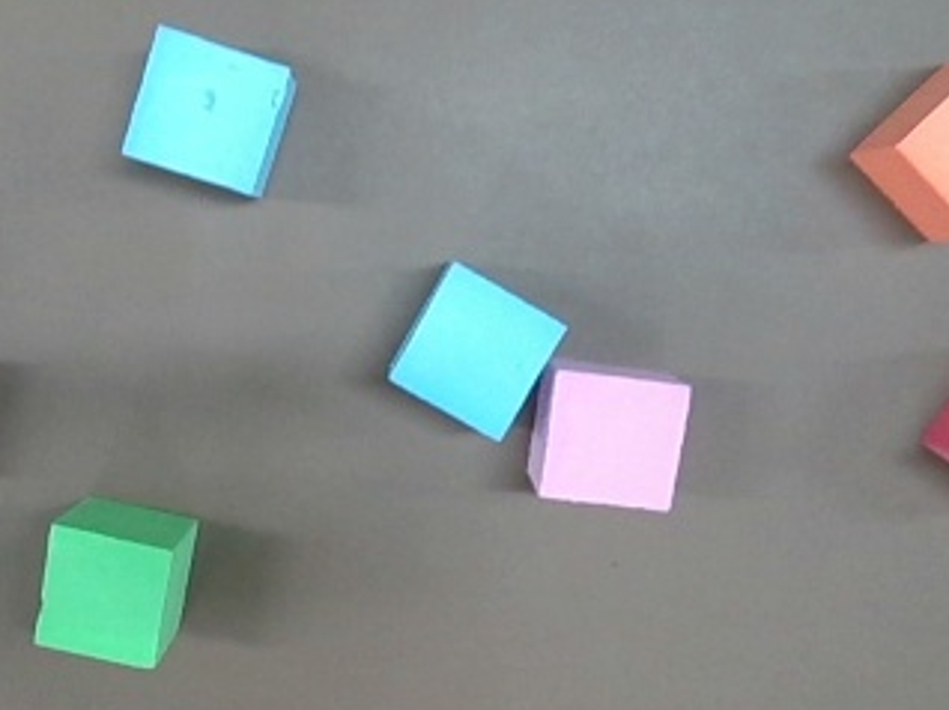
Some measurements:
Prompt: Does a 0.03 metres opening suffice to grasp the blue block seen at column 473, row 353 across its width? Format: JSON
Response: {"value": false}

